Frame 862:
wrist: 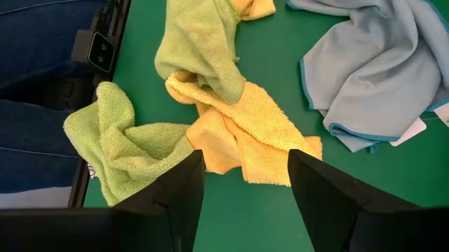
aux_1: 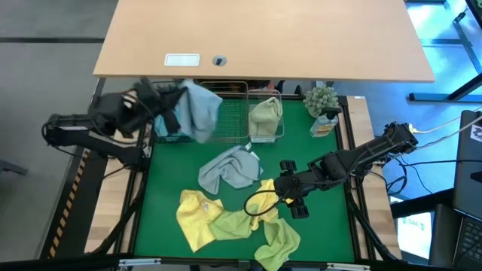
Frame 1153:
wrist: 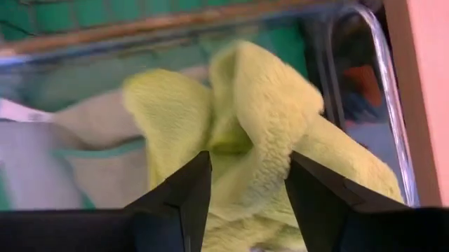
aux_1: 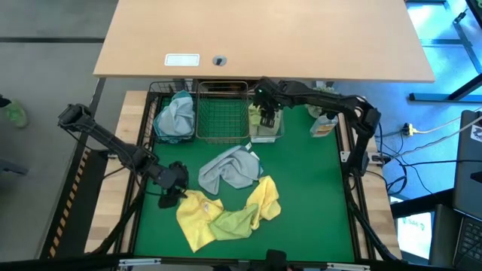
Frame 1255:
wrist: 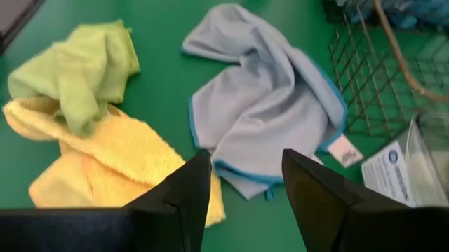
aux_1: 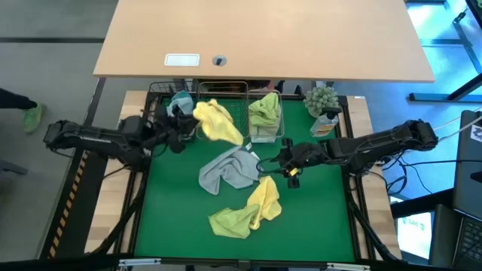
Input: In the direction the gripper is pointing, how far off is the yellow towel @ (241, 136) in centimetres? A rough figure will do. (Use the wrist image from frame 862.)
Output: About 15 cm along the axis.
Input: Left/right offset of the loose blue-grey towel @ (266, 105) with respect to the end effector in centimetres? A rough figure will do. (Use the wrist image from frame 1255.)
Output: Roughly 4 cm right.
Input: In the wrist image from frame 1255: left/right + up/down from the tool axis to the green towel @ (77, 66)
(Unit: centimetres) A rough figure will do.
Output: Slide 16 cm left and 3 cm up.
